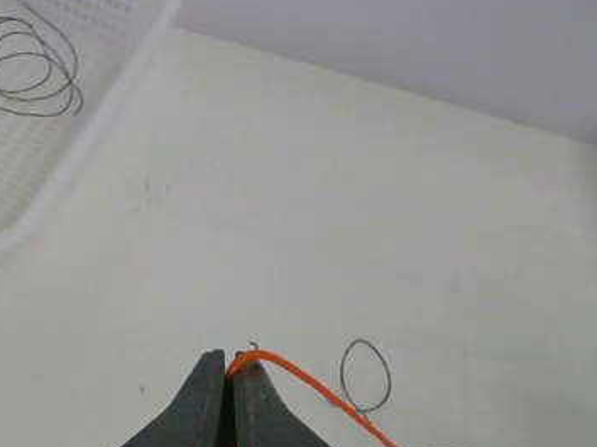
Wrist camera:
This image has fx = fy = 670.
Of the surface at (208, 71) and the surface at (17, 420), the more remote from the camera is the surface at (208, 71).
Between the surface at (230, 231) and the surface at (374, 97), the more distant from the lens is the surface at (374, 97).
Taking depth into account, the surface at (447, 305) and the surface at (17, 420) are 42.6 cm apart.
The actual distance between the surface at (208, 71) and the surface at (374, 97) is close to 20.3 cm.
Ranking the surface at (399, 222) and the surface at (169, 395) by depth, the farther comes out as the surface at (399, 222).
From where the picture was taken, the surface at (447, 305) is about 68.5 cm away.
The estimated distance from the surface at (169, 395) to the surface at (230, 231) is 18.0 cm.
